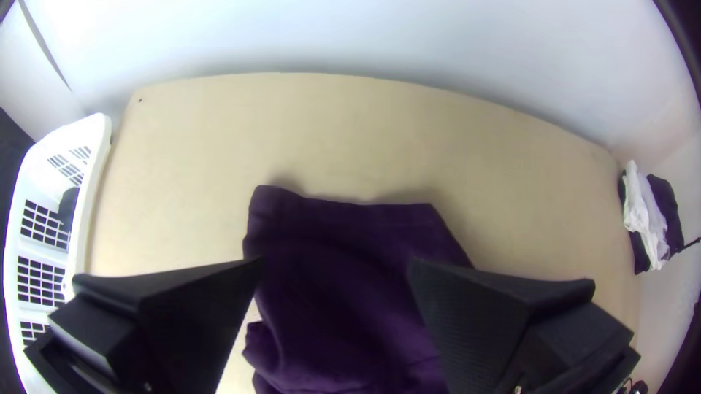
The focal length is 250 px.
The estimated depth of pixel (372, 85) from the camera is 11 in.
Comparing pixel (209, 127) and pixel (144, 249), the more distant object is pixel (209, 127).
Out of pixel (190, 261) and pixel (199, 277), closest to the camera is pixel (199, 277).
